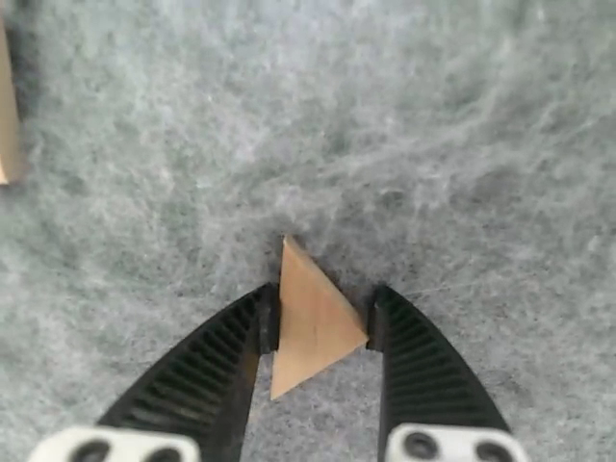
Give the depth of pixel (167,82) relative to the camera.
about 9.8 centimeters

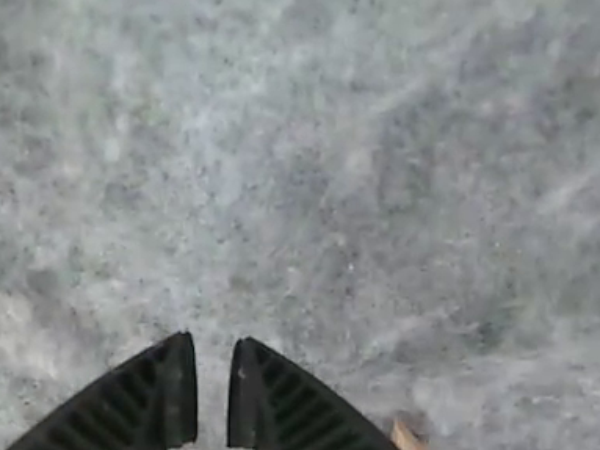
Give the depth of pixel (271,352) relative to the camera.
about 12.3 centimeters

